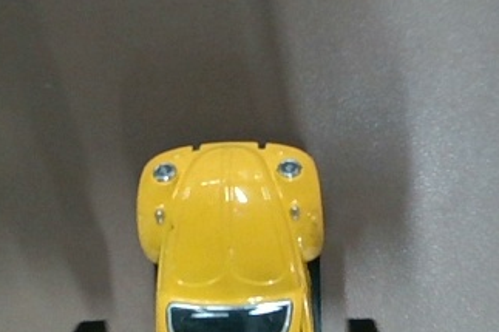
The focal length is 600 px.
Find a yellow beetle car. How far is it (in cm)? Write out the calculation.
Position in the image: (227, 210)
Edge pixels: (156, 318), (315, 316)
Apparent size = sqrt((315 - 156)^2 + (318 - 316)^2) = 159 px
Real size: about 3.9 cm
Depth = focal length * real size / apparent size = 600 * 3.9 / 159 = 14.7 cm
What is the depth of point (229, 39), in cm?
15.8
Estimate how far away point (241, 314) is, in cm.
14.0
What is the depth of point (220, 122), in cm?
16.3
